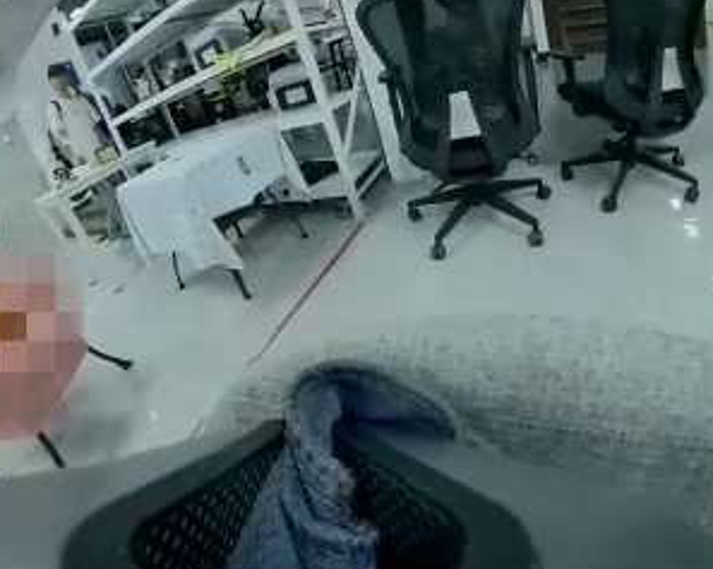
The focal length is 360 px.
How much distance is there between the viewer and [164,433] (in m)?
1.077

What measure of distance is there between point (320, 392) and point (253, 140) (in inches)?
63.21

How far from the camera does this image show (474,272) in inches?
52.53

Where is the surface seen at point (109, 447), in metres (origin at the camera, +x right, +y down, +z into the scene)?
(-0.842, 0.596, 1.059)

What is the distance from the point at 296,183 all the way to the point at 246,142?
0.348 metres

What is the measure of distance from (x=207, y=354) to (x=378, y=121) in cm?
158.1

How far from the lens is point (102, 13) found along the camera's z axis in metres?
1.830

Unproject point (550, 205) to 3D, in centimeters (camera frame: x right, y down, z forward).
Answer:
(87.3, -33.6, 152.1)

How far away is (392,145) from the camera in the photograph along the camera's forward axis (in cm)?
208.3

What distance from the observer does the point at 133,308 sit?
1.829 metres

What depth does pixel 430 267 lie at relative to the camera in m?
1.433

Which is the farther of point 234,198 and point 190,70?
point 190,70

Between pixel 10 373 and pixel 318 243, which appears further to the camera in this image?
pixel 318 243

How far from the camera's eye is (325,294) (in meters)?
1.487

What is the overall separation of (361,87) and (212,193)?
1168 mm

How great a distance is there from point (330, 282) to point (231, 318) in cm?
45.8

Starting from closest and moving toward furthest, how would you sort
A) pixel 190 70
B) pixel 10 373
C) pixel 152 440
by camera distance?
pixel 10 373, pixel 152 440, pixel 190 70

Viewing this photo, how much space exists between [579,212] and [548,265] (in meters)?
0.383

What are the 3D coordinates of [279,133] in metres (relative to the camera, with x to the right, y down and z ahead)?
(-0.359, -0.721, 1.610)

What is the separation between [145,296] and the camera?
1.907m

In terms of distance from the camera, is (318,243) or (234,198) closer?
(234,198)

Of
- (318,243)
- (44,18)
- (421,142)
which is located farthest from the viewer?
(44,18)

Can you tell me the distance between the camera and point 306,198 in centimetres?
181.3
